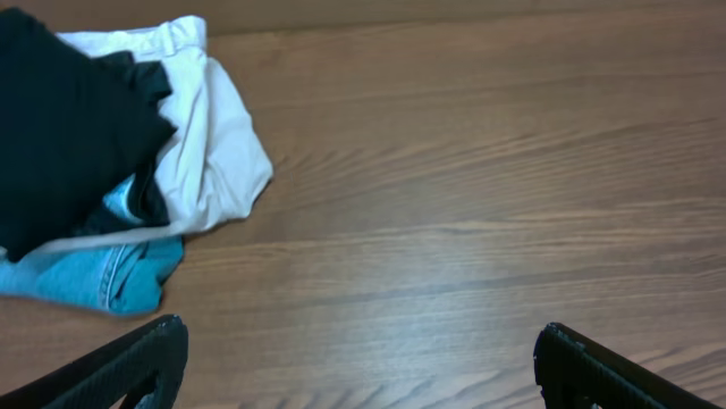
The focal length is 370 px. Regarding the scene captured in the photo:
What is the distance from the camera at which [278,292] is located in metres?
0.40

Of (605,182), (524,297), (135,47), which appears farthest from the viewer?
(605,182)

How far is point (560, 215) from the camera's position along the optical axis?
1.444 ft

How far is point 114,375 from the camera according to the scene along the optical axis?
68 millimetres

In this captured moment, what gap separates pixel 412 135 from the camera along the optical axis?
0.50 metres

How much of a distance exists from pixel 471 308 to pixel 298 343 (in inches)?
7.17

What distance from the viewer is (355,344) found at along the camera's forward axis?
371mm

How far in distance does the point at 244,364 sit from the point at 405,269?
7.49 inches

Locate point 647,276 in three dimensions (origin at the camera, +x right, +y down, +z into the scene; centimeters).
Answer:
(31.4, 7.9, 40.4)

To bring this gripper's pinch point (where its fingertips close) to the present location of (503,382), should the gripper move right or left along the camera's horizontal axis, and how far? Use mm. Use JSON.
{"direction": "right", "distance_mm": 135}

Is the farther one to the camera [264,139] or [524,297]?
[264,139]

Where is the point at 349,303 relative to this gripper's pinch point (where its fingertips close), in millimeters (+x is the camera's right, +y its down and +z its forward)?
(-14, 70, 295)

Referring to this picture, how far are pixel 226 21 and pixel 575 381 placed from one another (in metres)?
0.66

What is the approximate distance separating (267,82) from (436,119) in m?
0.25

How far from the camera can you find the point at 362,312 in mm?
386

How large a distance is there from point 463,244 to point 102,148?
382 millimetres

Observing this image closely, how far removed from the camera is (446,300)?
0.39m

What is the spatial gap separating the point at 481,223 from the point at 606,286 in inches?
5.80

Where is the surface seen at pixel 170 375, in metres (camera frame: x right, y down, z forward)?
(-0.047, 0.041, 0.088)

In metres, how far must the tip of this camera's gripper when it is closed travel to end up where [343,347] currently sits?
0.30

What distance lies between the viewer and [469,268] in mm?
409

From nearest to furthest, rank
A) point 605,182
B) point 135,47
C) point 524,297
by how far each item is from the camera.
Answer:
point 524,297 < point 135,47 < point 605,182

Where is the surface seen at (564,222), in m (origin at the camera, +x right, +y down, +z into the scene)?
(0.238, 0.020, 0.436)

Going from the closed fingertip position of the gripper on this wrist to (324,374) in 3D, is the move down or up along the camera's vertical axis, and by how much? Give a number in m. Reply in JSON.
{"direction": "down", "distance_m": 0.130}

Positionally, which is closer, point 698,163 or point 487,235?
point 487,235

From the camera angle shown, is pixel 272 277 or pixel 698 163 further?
pixel 698 163

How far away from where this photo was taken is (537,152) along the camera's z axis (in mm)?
485
